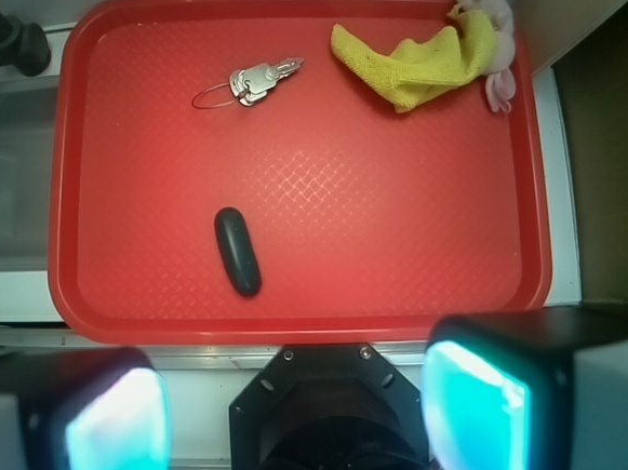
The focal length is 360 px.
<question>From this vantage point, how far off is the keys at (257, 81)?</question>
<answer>It's about 29.4 centimeters away.</answer>
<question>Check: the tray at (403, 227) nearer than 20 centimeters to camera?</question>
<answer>Nope</answer>
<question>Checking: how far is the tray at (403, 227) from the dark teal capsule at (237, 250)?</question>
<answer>Around 13.6 centimeters.</answer>
